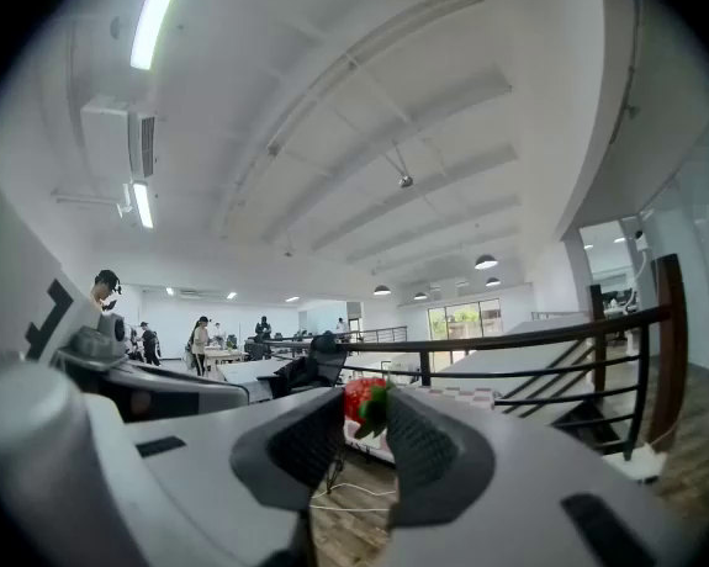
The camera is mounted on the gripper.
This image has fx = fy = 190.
[request] The spot at (349, 203) vs the strawberry at (361, 401): how much deeper into the scene is the first?
[reply] Something like 3.69 m.
[request] whether the spot at (392, 242) is farther from the viewer than the spot at (403, 279)
Reply YES or NO.
[reply] NO.
[request] How much extra depth does the spot at (384, 237) have over the spot at (449, 346)?
[reply] That's about 4.00 m.
[request] What's the depth to the spot at (286, 136)?
[reply] That's 1.91 m.
[request] Checking: how far is the spot at (358, 263) from my camera right now?
[reply] Estimated at 5.98 m.
